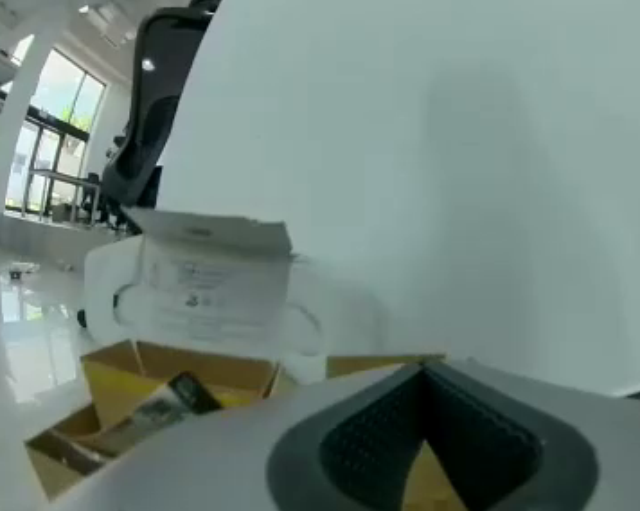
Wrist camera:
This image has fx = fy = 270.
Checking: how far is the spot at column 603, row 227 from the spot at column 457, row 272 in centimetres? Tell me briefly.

About 29.0 centimeters.

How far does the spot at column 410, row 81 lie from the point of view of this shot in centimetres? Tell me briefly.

Maybe 36.8 centimeters.

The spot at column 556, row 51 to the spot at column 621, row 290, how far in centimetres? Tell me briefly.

Best guess: 49.3 centimeters.

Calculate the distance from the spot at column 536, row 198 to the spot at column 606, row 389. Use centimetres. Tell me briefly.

It comes to 39.2 centimeters.

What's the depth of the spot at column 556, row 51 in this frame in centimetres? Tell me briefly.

29.6 centimeters, roughly.

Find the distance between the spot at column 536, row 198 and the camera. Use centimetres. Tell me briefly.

Approximately 32.3 centimeters.

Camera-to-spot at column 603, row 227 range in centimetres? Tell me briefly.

The depth is 29.0 centimeters.

